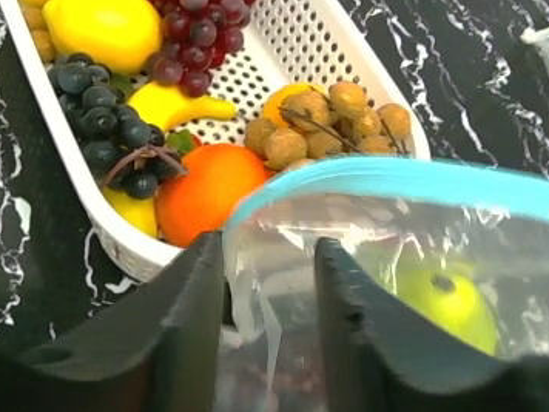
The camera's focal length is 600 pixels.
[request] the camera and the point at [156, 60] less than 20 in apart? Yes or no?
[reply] Yes
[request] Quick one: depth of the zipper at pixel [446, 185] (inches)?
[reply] 7.6 in
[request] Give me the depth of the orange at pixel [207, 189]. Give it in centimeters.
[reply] 34.7 cm
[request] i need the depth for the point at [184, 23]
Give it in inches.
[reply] 16.5 in
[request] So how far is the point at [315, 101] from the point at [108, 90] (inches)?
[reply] 4.7 in
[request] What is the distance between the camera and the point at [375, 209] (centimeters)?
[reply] 19.2 cm
